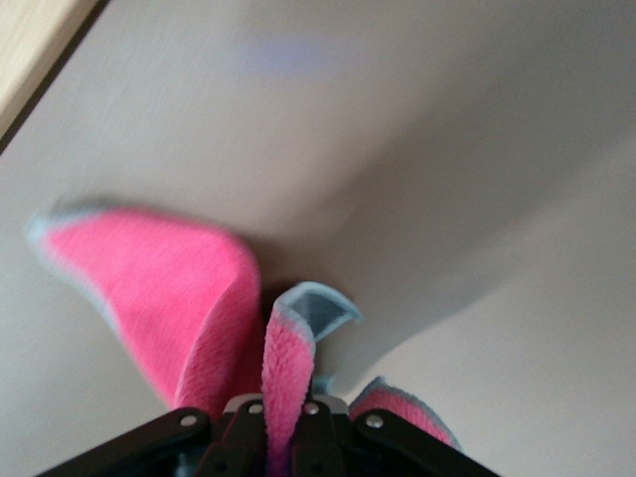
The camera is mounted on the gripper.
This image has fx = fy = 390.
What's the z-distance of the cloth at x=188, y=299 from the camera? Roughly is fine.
20 centimeters
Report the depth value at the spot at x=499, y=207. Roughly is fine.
20 centimeters
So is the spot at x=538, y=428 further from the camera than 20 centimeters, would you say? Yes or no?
yes
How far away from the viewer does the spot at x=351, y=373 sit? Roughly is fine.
25 centimeters
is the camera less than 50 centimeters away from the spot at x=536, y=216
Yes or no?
yes
